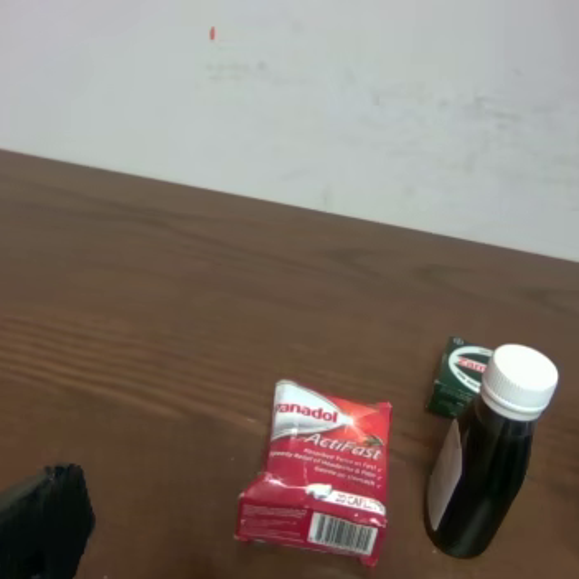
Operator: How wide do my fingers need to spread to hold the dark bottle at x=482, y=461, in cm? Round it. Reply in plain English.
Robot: For the dark bottle at x=482, y=461, the width is 4cm.
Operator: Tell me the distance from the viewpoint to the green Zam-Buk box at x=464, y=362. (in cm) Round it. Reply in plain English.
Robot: The camera sees the green Zam-Buk box at x=464, y=362 at a depth of 37cm.
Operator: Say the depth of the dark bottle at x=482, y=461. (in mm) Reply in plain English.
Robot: Looking through the camera, the dark bottle at x=482, y=461 is about 240mm away.
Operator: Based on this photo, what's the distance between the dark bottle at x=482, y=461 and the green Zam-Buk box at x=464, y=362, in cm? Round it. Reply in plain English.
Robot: The actual distance between the dark bottle at x=482, y=461 and the green Zam-Buk box at x=464, y=362 is close to 14cm.
